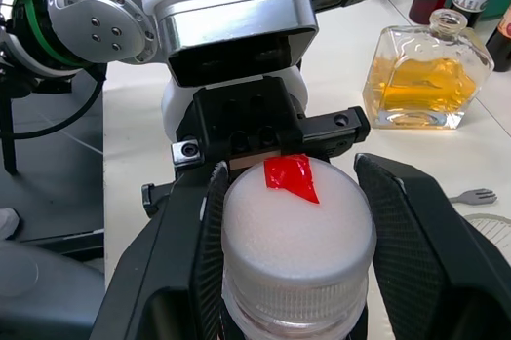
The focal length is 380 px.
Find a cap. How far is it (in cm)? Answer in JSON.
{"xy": [297, 252], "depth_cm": 8.1}
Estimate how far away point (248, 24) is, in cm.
9.1
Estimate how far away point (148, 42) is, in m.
0.22
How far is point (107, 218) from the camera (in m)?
0.30
